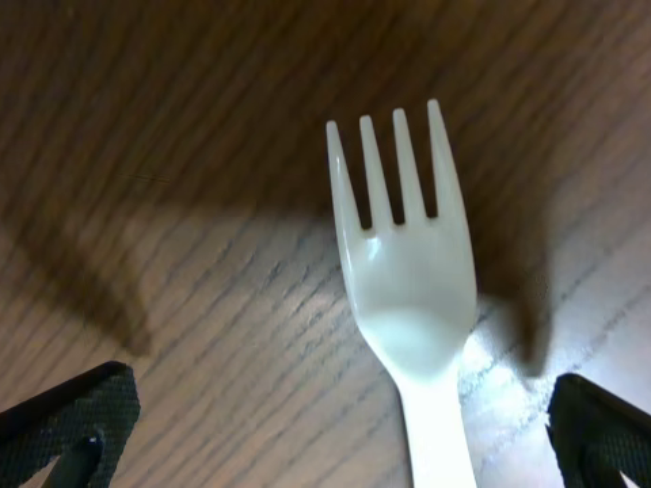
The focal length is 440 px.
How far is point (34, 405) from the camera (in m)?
0.070
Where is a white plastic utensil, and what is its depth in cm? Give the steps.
Position in the image: (407, 262)
Opposite edges: (353, 310), (475, 290)
Size in the image = √((475 - 353)² + (310 - 290)²) = 124 px
Real size ≈ 2.5 cm
Distance = focal length · real size / size in the image = 440 · 2.5 / 124 = 8.9 cm
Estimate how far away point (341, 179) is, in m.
0.084
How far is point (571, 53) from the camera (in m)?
0.074
